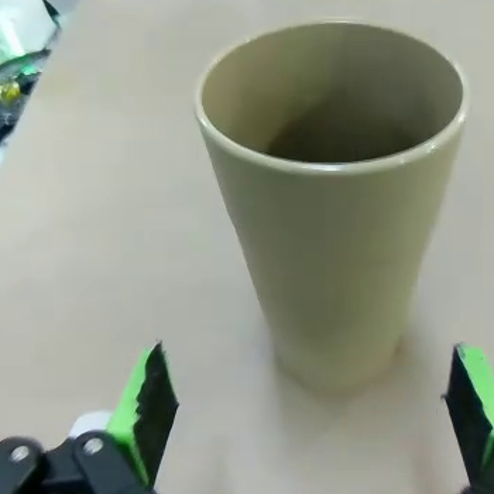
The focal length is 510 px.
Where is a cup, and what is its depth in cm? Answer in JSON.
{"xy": [333, 201], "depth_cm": 13.9}
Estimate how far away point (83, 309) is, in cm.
28.9
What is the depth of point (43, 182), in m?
0.373
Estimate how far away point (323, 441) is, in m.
0.230
